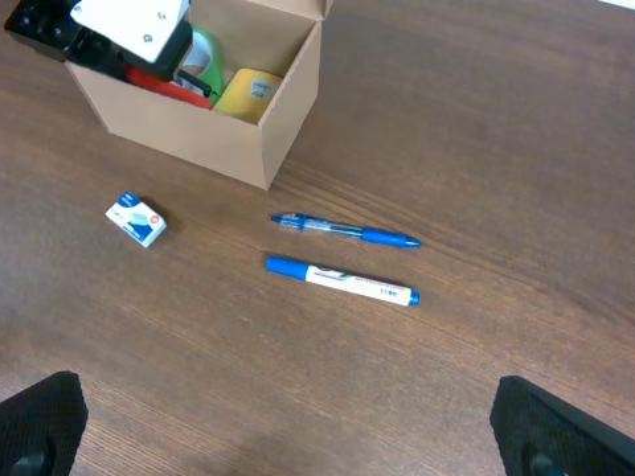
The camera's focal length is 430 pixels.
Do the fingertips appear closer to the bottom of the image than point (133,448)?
No
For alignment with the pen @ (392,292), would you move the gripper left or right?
Right
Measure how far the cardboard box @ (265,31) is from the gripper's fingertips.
41.6 centimetres
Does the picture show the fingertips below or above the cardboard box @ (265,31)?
Below
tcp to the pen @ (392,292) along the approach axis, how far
25.3 centimetres
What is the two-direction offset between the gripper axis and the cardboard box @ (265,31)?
Left by 2.8 centimetres, then up by 8.1 centimetres
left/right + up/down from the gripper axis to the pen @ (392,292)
Right by 8.8 centimetres, then down by 13.1 centimetres
